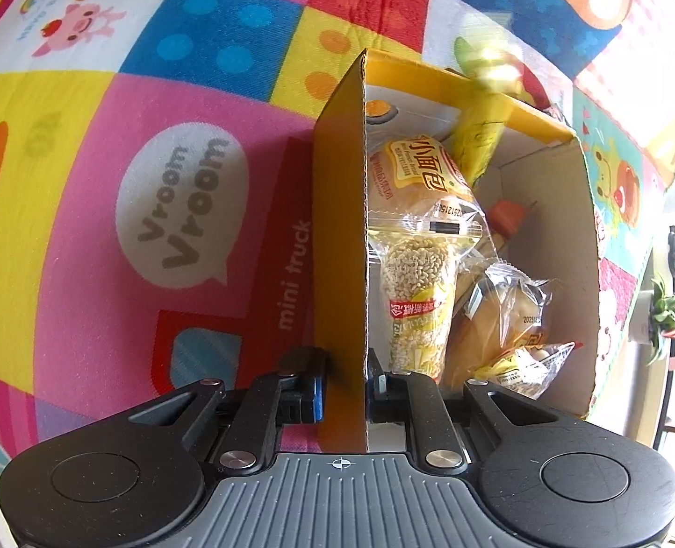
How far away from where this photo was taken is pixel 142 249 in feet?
0.514

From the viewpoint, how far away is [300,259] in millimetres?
186

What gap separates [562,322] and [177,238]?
231 millimetres

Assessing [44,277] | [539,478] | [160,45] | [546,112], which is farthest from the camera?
[546,112]

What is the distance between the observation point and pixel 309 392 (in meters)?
0.101

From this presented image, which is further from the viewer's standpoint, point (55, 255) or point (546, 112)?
point (546, 112)

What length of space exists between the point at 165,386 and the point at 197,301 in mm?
48

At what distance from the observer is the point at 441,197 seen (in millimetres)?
148

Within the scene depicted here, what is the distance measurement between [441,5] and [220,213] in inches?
10.96

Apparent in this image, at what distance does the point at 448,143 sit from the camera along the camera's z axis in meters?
0.173

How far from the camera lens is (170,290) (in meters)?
0.161

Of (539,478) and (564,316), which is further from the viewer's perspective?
(564,316)

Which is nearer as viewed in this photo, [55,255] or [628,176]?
[55,255]

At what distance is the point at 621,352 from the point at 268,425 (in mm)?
457

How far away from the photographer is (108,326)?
0.484 ft

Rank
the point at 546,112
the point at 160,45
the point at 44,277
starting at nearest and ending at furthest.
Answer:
the point at 44,277 → the point at 160,45 → the point at 546,112

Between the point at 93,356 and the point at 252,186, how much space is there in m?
0.125

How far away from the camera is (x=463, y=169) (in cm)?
16.5

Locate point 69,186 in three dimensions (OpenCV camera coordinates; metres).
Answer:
(-0.146, -0.048, 0.143)

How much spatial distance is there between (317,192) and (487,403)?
0.423ft

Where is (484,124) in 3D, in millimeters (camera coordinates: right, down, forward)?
(73, -75, 152)

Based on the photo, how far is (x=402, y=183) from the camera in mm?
152

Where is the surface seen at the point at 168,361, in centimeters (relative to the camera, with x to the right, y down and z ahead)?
(-8.6, 4.4, 15.7)
